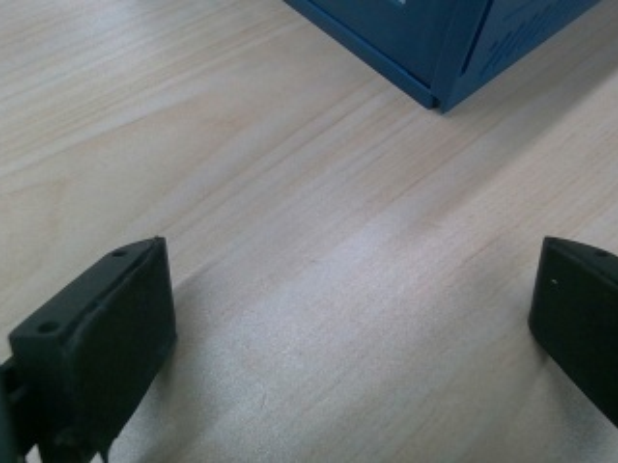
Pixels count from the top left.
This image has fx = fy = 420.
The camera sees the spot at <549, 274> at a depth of 8.2 centimeters.
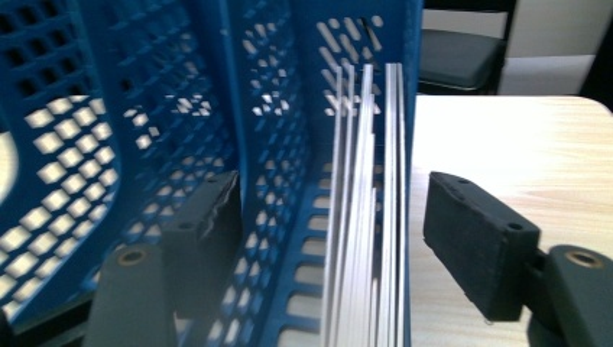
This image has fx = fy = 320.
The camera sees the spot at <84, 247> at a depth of 17.1 centimeters.
